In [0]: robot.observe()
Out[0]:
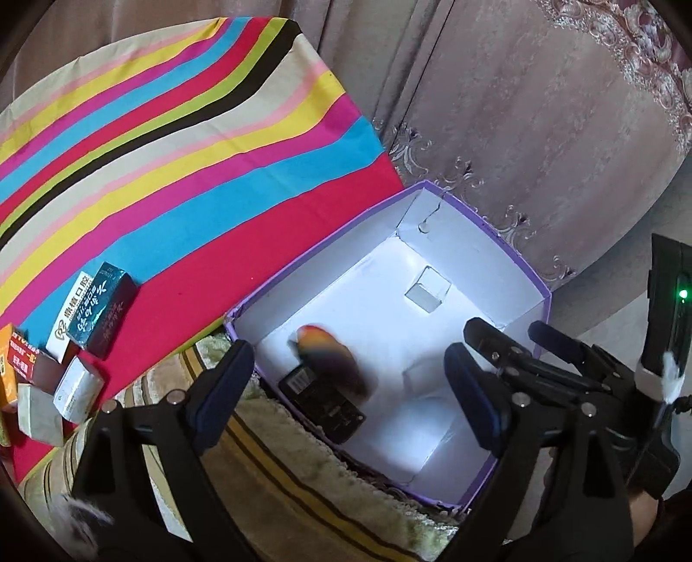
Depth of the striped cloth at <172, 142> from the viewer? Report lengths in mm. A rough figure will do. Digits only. 283
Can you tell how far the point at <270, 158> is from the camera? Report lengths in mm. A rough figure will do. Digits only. 302
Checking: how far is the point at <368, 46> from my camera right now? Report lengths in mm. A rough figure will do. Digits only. 497
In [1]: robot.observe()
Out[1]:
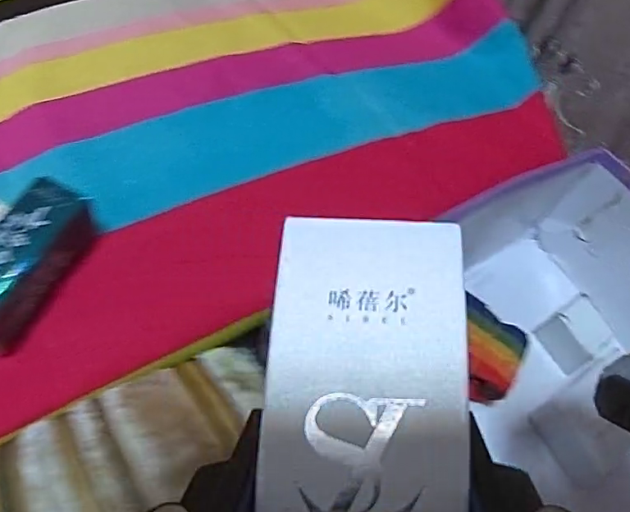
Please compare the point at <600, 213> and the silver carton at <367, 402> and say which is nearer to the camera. silver carton at <367, 402>
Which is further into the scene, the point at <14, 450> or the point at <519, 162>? point at <519, 162>
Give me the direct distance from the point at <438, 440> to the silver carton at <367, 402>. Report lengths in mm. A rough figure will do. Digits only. 16
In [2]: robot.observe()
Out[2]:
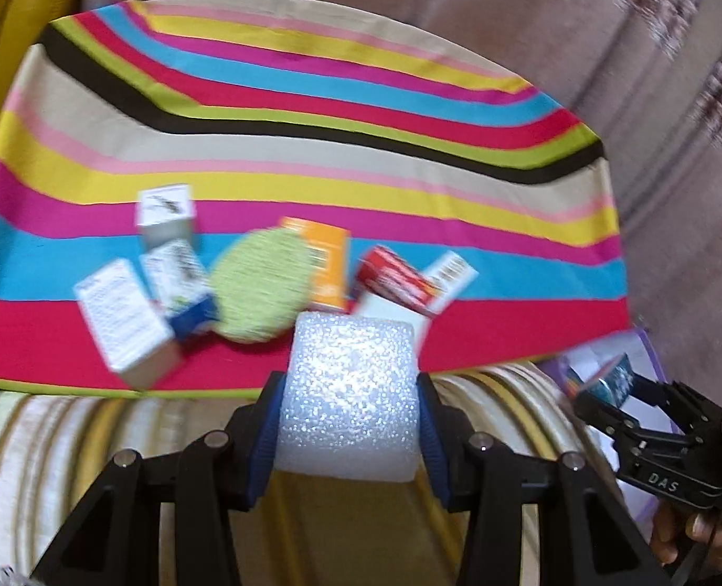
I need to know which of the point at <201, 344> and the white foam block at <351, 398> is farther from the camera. point at <201, 344>
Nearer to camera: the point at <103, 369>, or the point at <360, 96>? point at <103, 369>
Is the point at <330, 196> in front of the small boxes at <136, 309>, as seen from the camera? No
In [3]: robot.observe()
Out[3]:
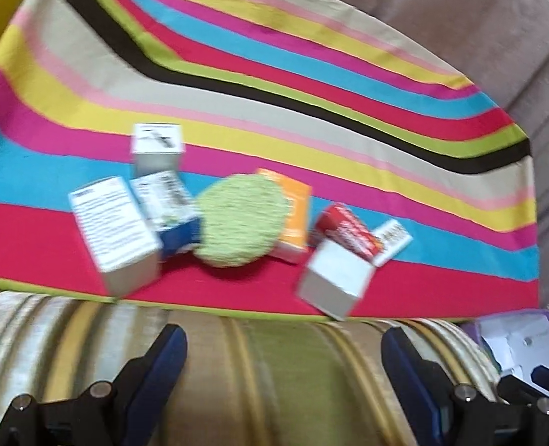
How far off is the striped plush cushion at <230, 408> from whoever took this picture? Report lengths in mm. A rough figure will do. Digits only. 110
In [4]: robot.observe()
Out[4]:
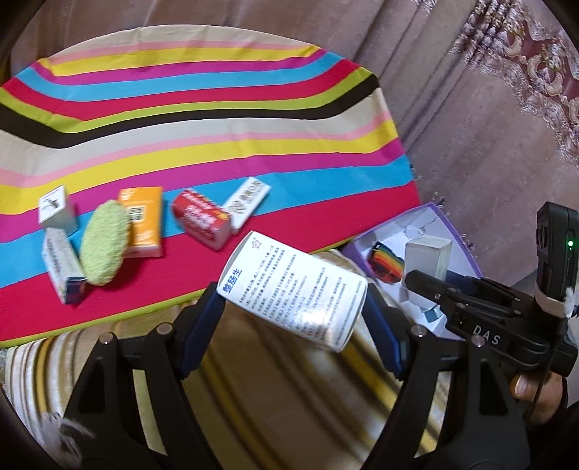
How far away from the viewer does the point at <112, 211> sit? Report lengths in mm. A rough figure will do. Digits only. 143
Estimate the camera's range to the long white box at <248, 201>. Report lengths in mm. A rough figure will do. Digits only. 246
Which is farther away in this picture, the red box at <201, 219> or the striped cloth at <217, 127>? striped cloth
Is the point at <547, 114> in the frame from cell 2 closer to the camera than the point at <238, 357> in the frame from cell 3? No
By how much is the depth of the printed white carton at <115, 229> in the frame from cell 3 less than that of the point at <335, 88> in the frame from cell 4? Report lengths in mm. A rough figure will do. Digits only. 330
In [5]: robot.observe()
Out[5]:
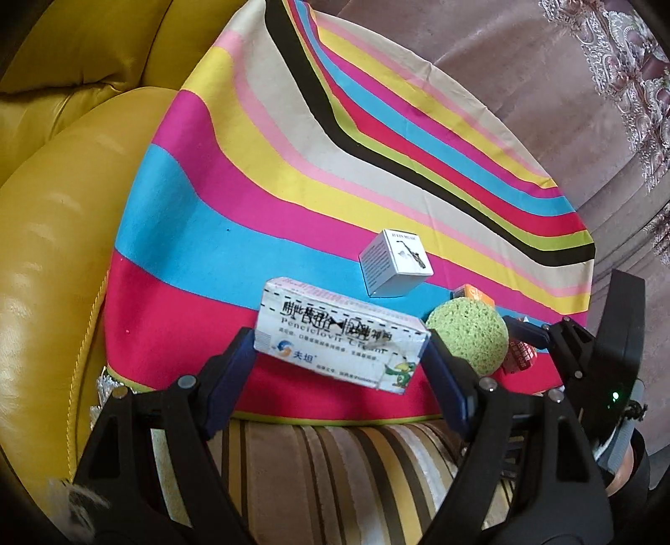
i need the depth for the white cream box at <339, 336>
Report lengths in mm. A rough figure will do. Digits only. 105
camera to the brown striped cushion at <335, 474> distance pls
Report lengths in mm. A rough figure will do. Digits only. 98
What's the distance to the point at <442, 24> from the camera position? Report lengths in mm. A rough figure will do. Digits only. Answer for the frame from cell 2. 472
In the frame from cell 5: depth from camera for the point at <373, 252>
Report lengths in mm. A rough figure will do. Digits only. 207
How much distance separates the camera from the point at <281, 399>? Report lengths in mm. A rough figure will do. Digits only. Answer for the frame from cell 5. 138
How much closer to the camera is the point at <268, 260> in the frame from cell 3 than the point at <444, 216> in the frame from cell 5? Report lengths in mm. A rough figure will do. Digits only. 105
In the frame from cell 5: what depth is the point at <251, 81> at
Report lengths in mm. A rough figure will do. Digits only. 175
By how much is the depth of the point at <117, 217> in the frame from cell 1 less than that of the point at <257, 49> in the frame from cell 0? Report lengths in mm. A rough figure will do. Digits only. 102
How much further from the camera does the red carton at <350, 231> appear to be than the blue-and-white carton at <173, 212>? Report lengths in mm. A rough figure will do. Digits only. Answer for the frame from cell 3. 50
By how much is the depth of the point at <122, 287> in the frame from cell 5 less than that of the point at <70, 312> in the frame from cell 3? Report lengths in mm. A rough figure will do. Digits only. 30
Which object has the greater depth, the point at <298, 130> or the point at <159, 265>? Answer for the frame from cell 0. point at <298, 130>
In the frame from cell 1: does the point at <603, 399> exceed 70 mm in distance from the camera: Yes
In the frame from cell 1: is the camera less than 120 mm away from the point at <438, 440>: Yes
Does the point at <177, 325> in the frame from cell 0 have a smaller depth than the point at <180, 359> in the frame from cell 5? No
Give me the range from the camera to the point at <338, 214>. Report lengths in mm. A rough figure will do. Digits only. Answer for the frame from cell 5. 245
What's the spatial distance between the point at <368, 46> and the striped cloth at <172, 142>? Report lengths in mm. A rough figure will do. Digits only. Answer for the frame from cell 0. 535
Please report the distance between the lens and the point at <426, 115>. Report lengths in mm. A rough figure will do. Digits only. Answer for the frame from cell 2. 509
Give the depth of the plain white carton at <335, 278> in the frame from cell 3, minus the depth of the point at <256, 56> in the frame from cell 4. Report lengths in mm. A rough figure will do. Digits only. -283
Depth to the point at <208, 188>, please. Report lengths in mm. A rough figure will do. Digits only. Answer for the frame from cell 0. 252
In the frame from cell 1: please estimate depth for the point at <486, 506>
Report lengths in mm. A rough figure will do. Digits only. 78
